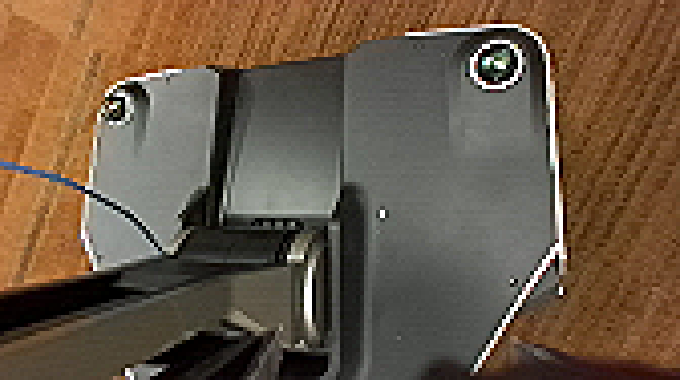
Out of the spot at pixel (390, 260) and the spot at pixel (285, 183), the one further from the camera is the spot at pixel (285, 183).
Out of the spot at pixel (139, 301) and the spot at pixel (528, 179), the one further from the camera is the spot at pixel (528, 179).
Out of the spot at pixel (228, 305) and the spot at pixel (617, 159), the one further from the camera is the spot at pixel (617, 159).
The segment joining the spot at pixel (285, 183) and the spot at pixel (390, 260) has a length of 18 centimetres.
In the real scene, the spot at pixel (584, 260) and the spot at pixel (617, 159) are separated by 17 centimetres, point to point.
The spot at pixel (584, 260) sits 60 centimetres from the camera.
Measured point to point, the spot at pixel (139, 301) and the spot at pixel (528, 179) are 35 centimetres apart.
